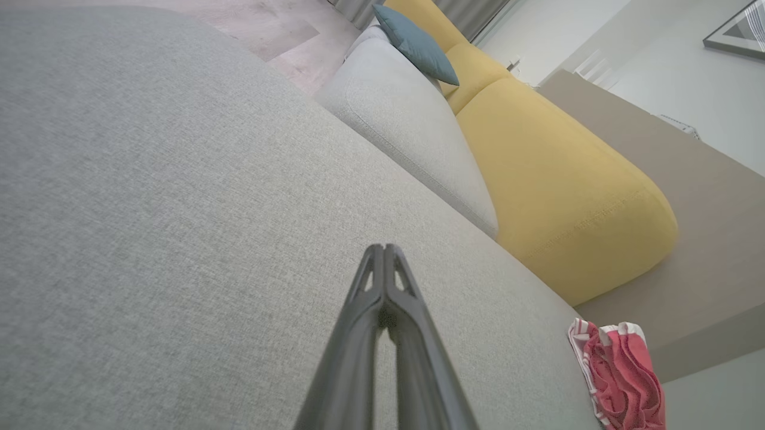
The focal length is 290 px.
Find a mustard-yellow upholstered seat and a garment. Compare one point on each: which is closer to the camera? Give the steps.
Mustard-yellow upholstered seat: at (556, 192), depth ~ 77.9 cm
Garment: at (622, 376), depth ~ 38.0 cm
Comparison: 38.0 < 77.9
Answer: garment
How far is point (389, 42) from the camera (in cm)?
151.5
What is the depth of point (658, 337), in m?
0.693
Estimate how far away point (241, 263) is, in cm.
18.0
